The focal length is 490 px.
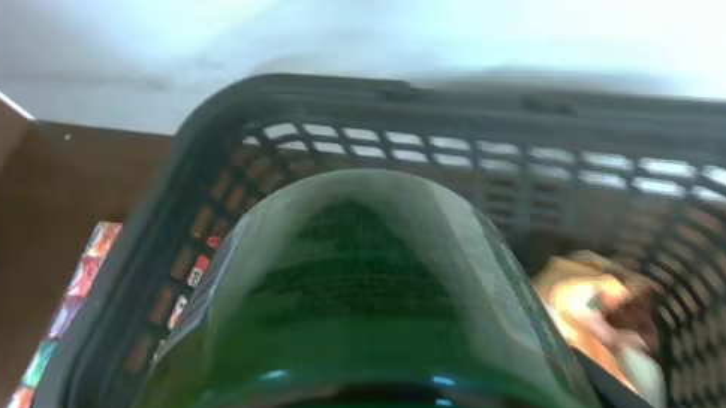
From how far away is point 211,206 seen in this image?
399 millimetres

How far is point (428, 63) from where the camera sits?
46.2 centimetres

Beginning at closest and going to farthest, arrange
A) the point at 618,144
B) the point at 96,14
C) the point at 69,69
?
1. the point at 618,144
2. the point at 96,14
3. the point at 69,69

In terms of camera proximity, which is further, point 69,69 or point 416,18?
point 69,69

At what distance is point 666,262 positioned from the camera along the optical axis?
0.38 meters

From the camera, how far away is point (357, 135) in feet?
1.34

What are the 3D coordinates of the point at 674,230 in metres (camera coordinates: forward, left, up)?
(0.352, -0.233, -0.020)

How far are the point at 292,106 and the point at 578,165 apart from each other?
0.22m

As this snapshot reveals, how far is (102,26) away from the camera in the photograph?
0.59 m

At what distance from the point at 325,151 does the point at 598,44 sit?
0.24 meters

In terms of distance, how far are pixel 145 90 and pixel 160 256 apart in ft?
1.35

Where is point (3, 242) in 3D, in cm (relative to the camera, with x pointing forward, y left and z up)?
(78.3, 56.6, -6.1)

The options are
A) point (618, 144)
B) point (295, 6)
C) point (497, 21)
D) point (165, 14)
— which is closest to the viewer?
point (618, 144)

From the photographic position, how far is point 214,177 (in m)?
0.40

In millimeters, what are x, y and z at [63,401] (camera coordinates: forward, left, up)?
(300, 180, -119)

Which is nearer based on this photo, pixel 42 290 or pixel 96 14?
pixel 96 14

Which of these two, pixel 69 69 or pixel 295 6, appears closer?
pixel 295 6

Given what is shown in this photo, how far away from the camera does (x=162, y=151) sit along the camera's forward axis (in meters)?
0.79

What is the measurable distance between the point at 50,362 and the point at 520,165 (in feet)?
1.14

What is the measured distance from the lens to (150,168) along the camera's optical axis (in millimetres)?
775

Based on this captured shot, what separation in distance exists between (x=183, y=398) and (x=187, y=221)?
0.34m

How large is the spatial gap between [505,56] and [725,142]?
19.5 cm

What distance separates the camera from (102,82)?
0.71 m
